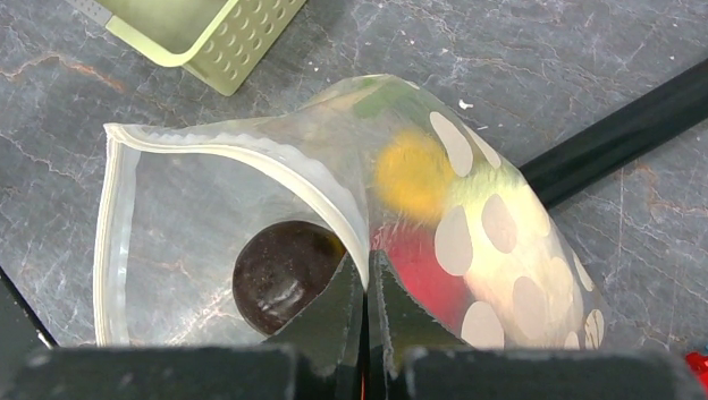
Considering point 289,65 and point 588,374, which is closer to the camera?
point 588,374

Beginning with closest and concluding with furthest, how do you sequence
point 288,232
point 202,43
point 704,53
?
1. point 288,232
2. point 202,43
3. point 704,53

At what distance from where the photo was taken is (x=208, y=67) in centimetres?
34.0

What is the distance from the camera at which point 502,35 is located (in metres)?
0.369

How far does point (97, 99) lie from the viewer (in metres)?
0.410

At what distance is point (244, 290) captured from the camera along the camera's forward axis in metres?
0.256

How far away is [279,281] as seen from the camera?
9.96 inches

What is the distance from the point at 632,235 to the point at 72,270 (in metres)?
0.418

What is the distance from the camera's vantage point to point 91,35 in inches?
16.57

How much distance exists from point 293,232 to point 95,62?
27.7 centimetres

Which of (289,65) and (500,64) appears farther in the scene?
(289,65)

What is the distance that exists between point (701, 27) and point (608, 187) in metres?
0.140

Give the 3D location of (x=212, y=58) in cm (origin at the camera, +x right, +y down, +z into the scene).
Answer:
(-9.7, -9.8, 34.3)

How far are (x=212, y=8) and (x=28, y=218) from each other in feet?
0.738

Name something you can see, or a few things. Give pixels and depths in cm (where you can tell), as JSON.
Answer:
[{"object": "black microphone", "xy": [676, 100], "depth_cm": 31.0}, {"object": "whitish zipper", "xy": [104, 226]}, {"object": "clear dotted bag", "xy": [177, 213]}]

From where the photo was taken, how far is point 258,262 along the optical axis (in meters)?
0.256

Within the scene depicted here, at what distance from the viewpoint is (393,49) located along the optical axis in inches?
14.94

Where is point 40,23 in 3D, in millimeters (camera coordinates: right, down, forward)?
(-270, -152, 430)
